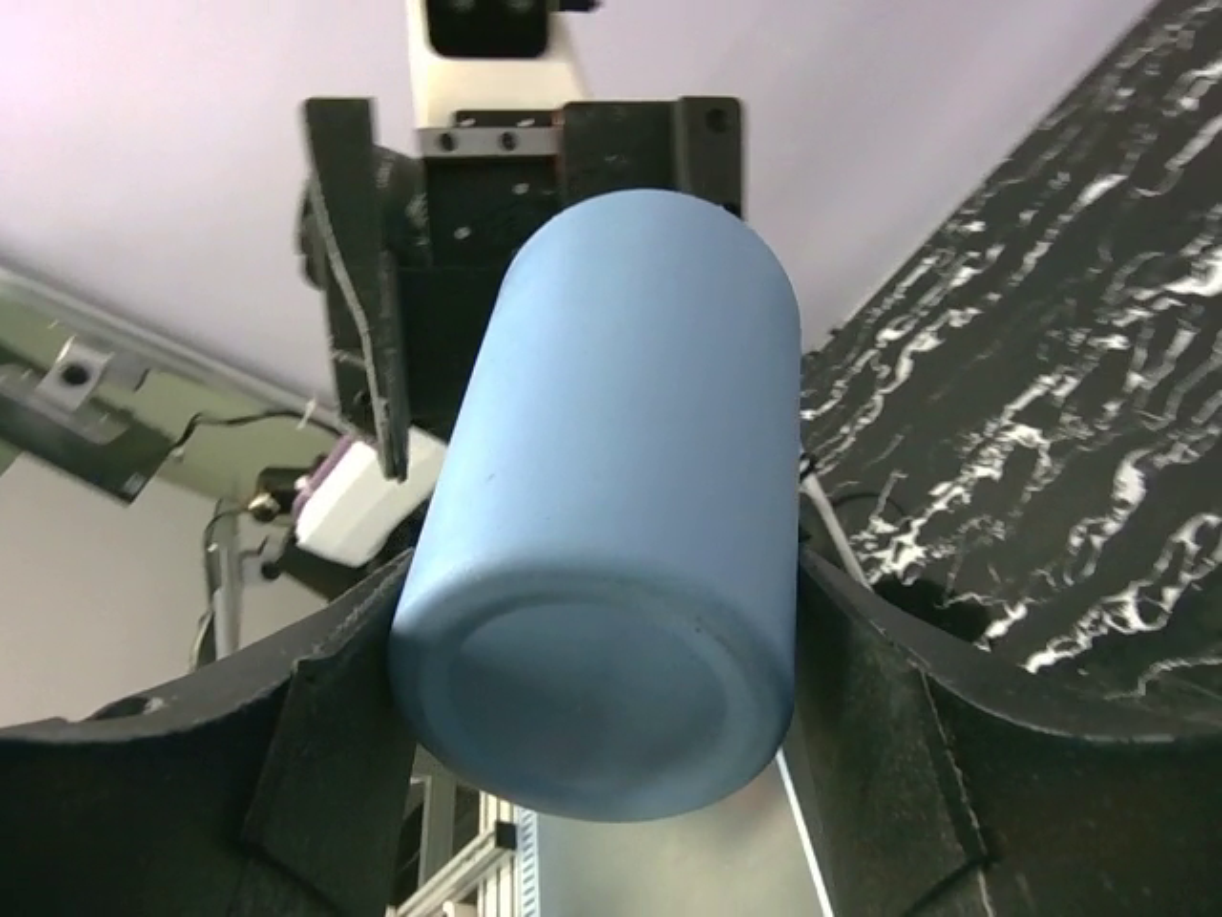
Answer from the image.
camera range to the light blue cup: 4.0 in
object width the light blue cup: 2.2 in
